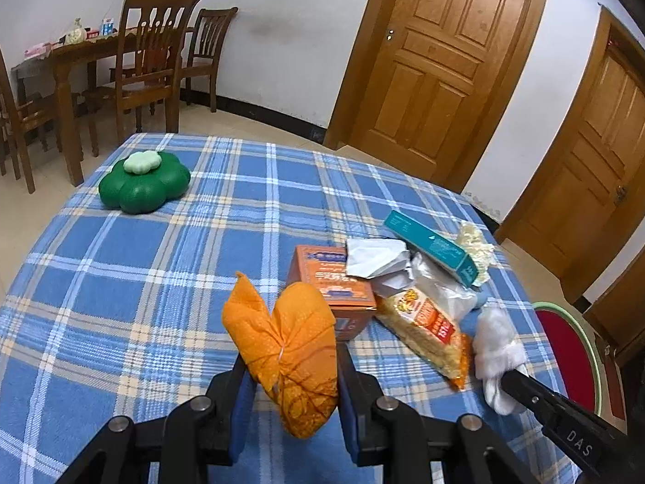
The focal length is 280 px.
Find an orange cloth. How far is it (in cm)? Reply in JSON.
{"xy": [287, 350], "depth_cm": 9.7}
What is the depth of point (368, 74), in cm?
149.4
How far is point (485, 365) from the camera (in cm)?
17.2
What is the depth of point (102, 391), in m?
0.129
